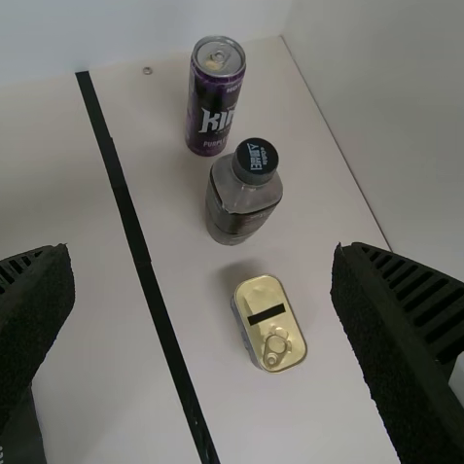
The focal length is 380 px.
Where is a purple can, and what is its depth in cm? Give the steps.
Pixel: (215, 94)
Edges: (188, 94), (237, 98)
Size in the image = √((237 - 188)² + (98 - 94)²) = 49 px
Real size ≈ 5.3 cm
Depth = focal length × real size / size in the image = 380 × 5.3 / 49 = 41.1 cm
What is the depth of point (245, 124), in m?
0.545
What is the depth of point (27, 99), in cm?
50.5
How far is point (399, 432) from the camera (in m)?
0.070
